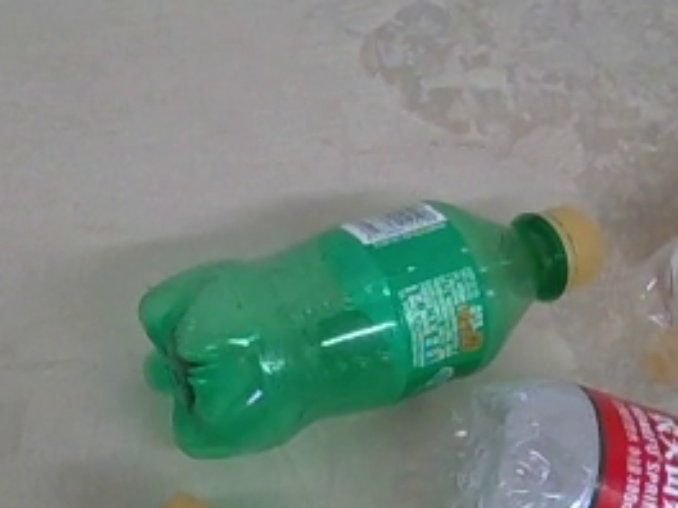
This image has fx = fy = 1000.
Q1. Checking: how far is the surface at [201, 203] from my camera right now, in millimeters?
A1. 384 millimeters

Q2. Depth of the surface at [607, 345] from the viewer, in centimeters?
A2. 39.2 centimeters

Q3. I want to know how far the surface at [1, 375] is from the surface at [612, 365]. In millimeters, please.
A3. 224 millimeters

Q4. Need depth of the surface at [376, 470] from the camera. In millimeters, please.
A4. 341 millimeters

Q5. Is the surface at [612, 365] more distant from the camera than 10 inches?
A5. yes

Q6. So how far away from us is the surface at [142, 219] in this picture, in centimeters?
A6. 37.3 centimeters

